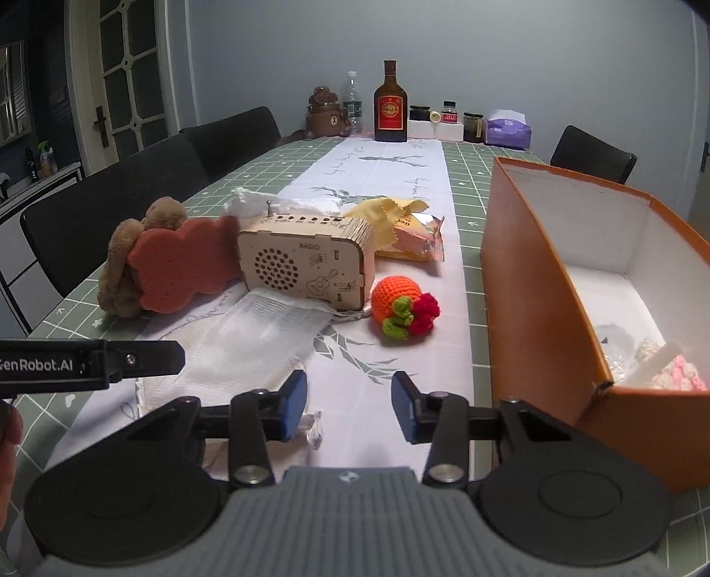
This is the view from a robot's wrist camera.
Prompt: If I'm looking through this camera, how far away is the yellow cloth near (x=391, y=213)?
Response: 12.6 inches

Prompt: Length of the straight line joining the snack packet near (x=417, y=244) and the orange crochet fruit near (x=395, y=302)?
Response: 4.5 inches

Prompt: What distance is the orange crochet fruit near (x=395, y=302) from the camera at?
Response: 9.6 inches

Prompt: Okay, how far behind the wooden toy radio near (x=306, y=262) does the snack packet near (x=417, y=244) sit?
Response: 2.7 inches

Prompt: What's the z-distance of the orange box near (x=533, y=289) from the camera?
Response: 6.4 inches

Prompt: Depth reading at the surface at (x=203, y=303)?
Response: 12.2 inches

